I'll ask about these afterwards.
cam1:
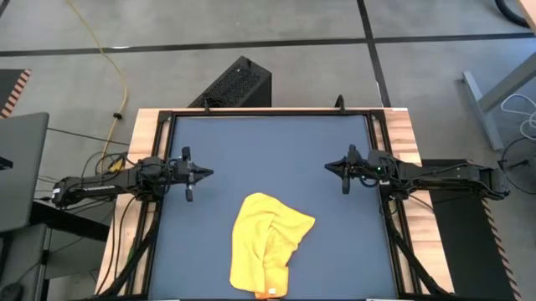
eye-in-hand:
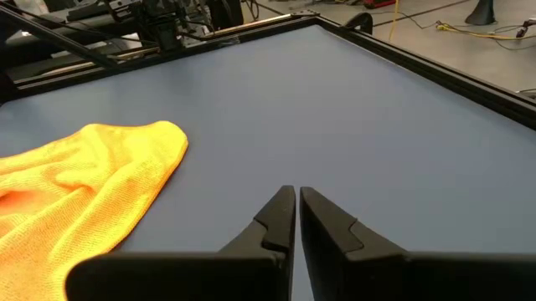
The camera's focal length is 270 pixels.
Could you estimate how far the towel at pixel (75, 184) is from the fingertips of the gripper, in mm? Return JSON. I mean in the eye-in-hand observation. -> {"result_mm": 315}
